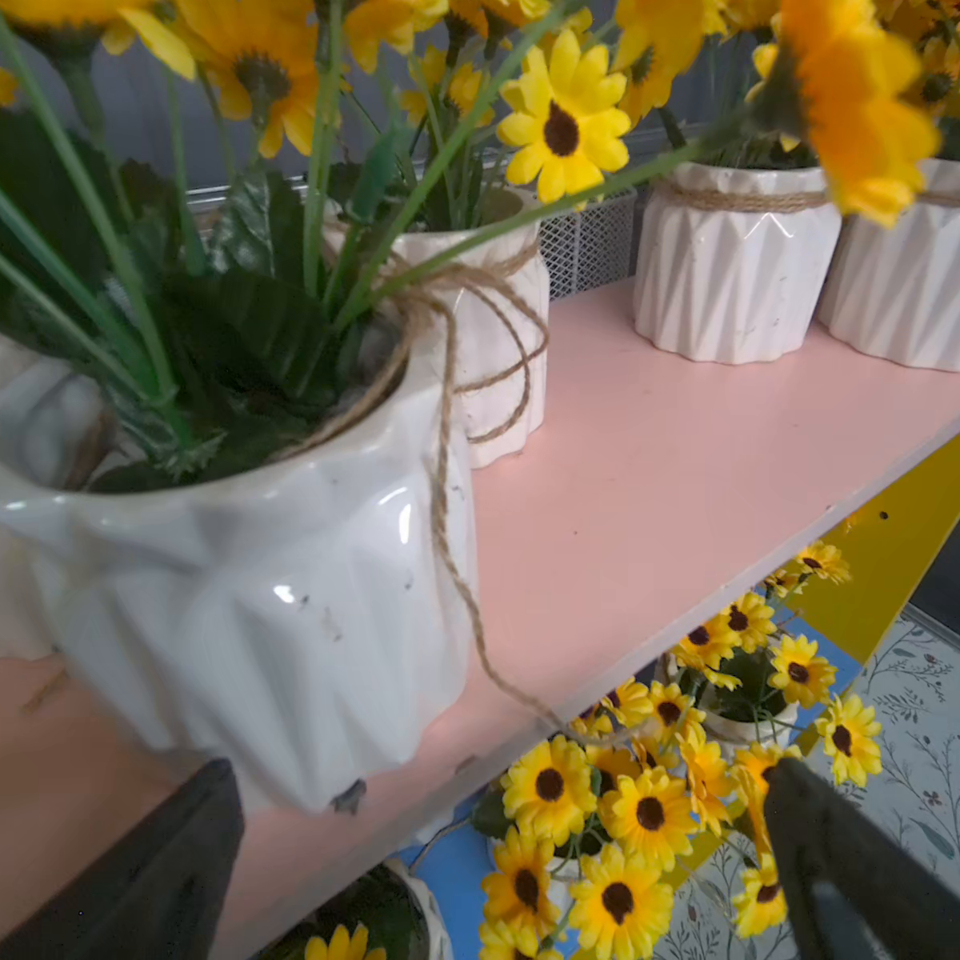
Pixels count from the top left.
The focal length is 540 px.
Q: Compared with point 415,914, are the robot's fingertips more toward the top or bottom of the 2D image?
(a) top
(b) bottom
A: a
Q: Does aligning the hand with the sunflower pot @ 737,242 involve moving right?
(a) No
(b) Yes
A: b
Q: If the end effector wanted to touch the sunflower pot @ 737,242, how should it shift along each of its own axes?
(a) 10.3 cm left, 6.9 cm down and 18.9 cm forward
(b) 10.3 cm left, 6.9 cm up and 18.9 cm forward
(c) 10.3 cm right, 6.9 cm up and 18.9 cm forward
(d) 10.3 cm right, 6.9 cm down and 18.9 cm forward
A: c
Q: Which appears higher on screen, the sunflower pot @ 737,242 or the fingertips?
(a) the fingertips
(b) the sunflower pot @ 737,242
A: b
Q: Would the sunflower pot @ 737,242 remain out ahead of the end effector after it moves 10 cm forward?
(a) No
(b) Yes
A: b
